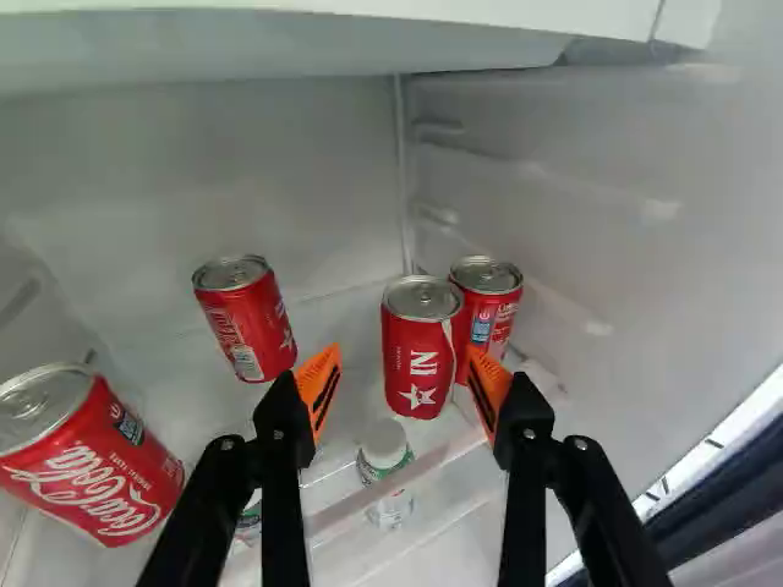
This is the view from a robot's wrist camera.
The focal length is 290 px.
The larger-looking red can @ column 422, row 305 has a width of two inches.
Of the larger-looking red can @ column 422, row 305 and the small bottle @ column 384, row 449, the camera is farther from the small bottle.
